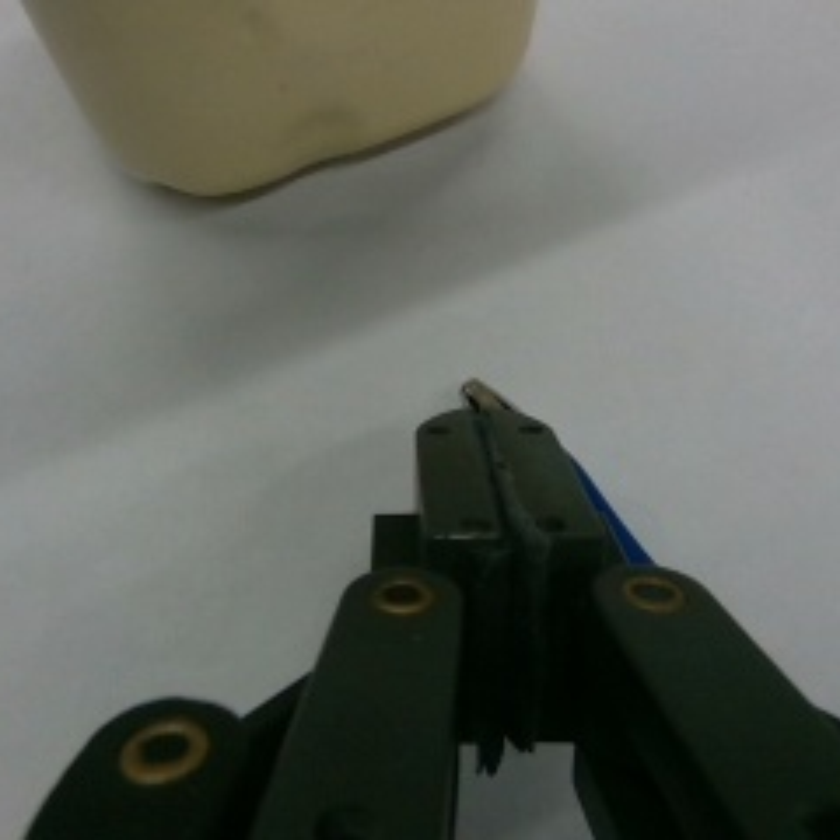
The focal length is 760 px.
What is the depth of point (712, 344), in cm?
12.6
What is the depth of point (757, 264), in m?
0.13
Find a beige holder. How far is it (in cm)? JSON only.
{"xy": [232, 92], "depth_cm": 11.4}
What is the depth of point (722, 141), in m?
0.15
